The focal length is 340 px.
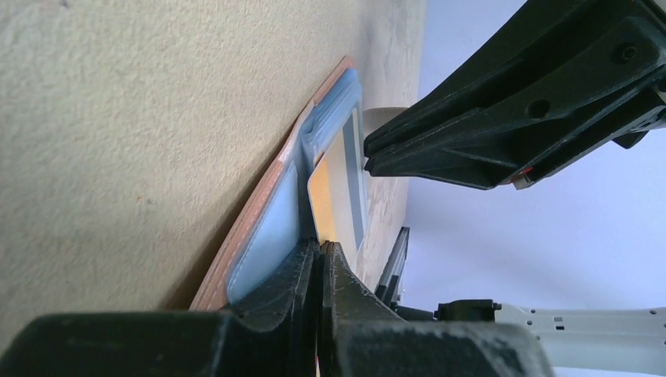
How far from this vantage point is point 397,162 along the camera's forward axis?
0.566ft

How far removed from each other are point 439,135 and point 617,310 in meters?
0.365

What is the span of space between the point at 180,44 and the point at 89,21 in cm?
1.9

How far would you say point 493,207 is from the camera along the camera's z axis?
674mm

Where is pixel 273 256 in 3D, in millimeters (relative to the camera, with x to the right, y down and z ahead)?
(-21, 22, 113)

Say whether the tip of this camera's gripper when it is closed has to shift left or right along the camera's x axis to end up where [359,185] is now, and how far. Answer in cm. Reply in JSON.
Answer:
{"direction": "right", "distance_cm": 2.1}

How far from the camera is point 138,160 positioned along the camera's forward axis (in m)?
0.066

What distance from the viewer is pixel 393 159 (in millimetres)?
172

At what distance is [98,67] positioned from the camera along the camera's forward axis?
56mm

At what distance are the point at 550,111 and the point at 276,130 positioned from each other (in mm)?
115

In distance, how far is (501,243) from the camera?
683 millimetres

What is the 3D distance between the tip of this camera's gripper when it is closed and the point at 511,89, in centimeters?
12.1

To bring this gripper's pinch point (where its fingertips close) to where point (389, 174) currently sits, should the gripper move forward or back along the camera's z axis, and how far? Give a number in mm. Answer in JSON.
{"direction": "forward", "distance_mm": 32}

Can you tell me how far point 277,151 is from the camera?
0.119 meters

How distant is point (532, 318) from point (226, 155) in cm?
43.1

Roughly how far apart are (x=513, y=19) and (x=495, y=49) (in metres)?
0.016

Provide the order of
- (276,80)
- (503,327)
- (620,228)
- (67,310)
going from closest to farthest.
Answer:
(503,327) → (67,310) → (276,80) → (620,228)

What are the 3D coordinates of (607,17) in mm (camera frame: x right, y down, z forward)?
(112, -72, 139)

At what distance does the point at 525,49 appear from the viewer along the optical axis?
15.2 cm

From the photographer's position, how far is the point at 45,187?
0.051m

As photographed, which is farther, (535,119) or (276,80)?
(535,119)

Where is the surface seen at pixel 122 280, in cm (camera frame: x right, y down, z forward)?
(-4.2, 1.8, 6.5)

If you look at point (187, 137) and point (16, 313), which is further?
point (187, 137)

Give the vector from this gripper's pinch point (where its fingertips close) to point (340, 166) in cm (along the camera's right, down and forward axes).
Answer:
(0.9, -3.6, 2.0)

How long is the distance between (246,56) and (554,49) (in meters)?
0.140

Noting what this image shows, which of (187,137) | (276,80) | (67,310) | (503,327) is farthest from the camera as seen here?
(276,80)

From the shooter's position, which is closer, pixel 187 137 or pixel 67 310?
pixel 67 310
